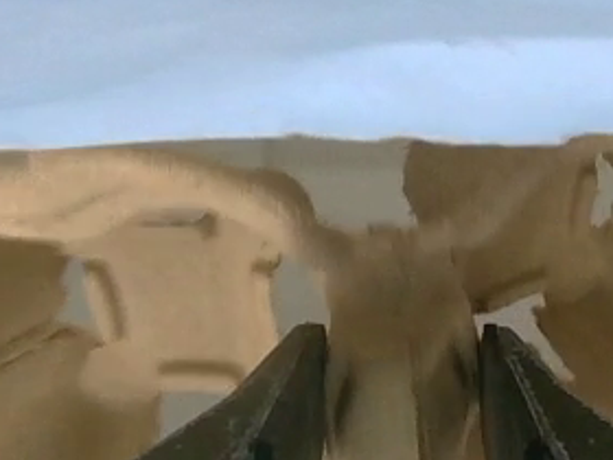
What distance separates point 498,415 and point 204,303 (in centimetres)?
7.3

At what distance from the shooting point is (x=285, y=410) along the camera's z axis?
10.7 cm

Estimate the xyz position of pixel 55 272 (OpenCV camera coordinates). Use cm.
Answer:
(-5.0, 0.9, 18.0)

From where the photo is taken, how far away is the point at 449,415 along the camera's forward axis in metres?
0.143

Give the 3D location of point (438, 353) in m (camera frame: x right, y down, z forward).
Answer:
(0.022, 0.021, 0.142)

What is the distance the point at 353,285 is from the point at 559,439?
5.9 centimetres

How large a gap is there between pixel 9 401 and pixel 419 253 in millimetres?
88

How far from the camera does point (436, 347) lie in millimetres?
142

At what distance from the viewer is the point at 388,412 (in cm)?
14.1

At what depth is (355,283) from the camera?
5.69 inches

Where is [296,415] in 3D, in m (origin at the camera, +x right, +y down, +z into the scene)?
(-0.001, 0.024, 0.114)

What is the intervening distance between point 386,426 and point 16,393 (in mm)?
79

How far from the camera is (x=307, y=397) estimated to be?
0.412ft

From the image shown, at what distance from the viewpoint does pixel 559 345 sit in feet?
0.563

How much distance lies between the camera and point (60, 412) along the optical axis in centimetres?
18.4

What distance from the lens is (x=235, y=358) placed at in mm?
180
